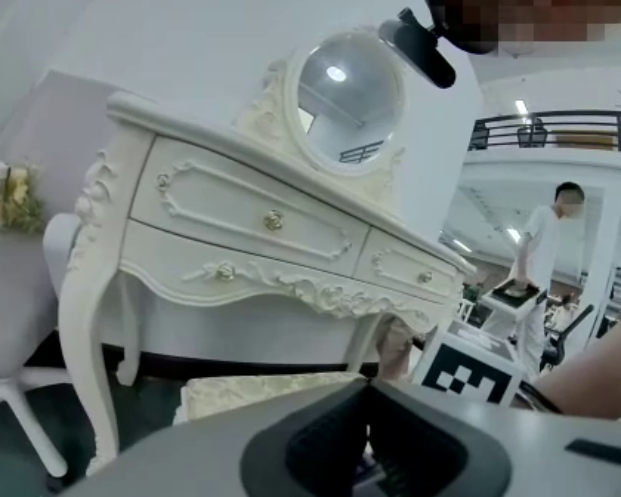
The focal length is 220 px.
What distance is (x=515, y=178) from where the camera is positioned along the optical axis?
2.07 m

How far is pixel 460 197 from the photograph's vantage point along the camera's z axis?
348.9 cm

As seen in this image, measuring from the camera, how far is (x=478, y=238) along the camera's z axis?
4.59 m

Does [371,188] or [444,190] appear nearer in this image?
[371,188]

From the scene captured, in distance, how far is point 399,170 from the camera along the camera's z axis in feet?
2.97

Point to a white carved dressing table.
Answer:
(275, 222)

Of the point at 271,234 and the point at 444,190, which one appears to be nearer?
the point at 271,234

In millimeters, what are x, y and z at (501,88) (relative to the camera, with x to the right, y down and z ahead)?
(3422, -3252, 2798)

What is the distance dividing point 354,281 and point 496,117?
4167 mm

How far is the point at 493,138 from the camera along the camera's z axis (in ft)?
8.53

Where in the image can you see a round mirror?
(349,98)

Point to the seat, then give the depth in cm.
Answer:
(252, 397), 27.2 cm

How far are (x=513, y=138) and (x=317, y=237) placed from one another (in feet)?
12.68

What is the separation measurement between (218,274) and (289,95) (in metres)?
0.64

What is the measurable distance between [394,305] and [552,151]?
10.132 ft

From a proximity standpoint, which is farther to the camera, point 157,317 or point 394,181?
point 394,181

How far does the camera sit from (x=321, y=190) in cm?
37.4

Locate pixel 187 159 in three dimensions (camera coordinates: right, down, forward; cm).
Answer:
(-16.9, -12.0, 28.8)

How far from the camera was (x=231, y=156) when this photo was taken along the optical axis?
1.000ft

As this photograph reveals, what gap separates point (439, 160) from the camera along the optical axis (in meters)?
1.01
